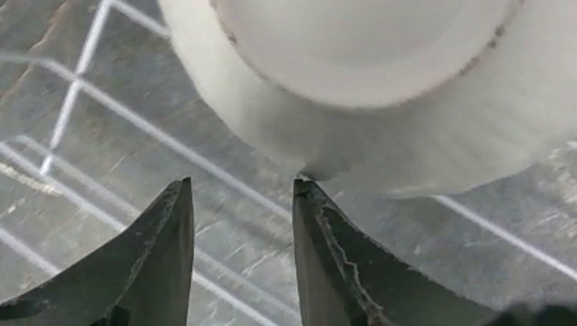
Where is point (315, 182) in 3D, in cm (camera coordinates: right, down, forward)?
(0.6, 0.4, 14.5)

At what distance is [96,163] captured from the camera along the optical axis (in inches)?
9.43

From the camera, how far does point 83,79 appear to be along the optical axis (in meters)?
0.23

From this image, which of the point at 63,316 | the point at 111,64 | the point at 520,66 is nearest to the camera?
the point at 63,316

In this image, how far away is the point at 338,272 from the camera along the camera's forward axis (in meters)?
0.09

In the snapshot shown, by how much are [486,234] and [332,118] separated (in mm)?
90

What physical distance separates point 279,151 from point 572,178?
0.320 ft

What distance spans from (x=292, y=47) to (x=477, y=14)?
0.04 metres

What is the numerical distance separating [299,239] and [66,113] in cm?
14.0

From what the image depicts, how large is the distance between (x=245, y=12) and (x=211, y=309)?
14.9cm

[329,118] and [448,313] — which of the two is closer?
[448,313]

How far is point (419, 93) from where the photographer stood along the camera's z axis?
0.438ft

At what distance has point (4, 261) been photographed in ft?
0.89

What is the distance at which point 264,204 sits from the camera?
22.4cm

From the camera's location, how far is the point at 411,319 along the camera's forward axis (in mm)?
71

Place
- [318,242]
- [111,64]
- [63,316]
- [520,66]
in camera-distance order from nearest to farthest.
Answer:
[63,316], [318,242], [520,66], [111,64]

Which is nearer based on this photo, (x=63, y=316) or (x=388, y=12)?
(x=63, y=316)

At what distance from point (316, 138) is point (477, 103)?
0.04m

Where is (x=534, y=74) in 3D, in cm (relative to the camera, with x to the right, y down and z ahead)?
(5.0, -1.8, 12.7)

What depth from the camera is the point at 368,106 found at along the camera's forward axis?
0.14 metres

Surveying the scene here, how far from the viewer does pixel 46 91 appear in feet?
0.77

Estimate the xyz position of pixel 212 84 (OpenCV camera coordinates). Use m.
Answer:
(-0.017, -0.018, 0.137)

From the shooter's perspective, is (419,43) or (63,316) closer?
(63,316)
